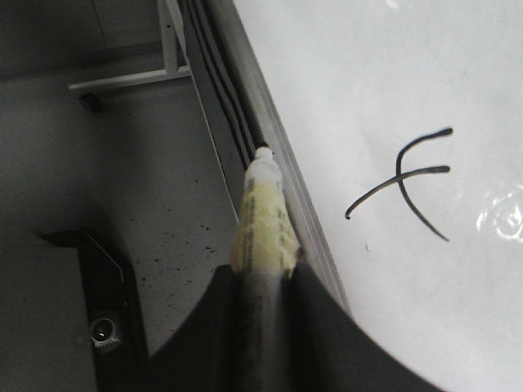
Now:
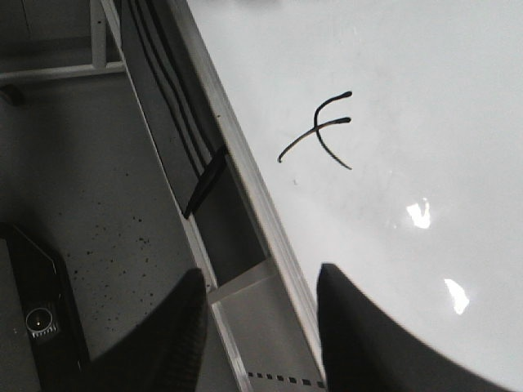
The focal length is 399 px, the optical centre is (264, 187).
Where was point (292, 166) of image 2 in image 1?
[363, 225]
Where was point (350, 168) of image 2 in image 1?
[446, 239]
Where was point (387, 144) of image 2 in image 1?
[507, 211]
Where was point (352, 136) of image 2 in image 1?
[452, 194]
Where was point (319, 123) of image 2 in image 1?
[403, 171]
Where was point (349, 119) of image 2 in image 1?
[447, 168]
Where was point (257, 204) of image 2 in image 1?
[317, 269]
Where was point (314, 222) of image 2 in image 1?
[392, 305]
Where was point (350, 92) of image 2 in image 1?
[451, 130]
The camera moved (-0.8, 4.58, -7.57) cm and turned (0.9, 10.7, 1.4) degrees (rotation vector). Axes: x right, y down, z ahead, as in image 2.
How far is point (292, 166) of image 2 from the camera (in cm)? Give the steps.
Match in image 1: (363, 225)
Lens distortion: small
With the camera's turn undone = (363, 225) rotated by (-0.9, -10.7, -1.4) degrees = (288, 229)
Shift in y = 229 - 166 = 63 px
Pixels from centre = 229 - 187 = 42 px
Depth = (focal length * move down - pixels from centre * move ahead) / shift = (399 * 4.58 - 42 * (-7.57)) / 63 = (1827.42 - (-317.94)) / 63 = 2145.36 / 63 = 34.1 cm
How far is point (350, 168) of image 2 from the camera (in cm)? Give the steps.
Match in image 1: (446, 239)
Lens distortion: small
With the camera's turn undone = (446, 239) rotated by (-0.9, -10.7, -1.4) degrees = (364, 239)
Shift in y = 239 - 168 = 71 px
Pixels from centre = 239 - 187 = 52 px
Depth = (focal length * move down - pixels from centre * move ahead) / shift = (399 * 4.58 - 52 * (-7.57)) / 71 = (1827.42 - (-393.64)) / 71 = 2221.06 / 71 = 31.3 cm
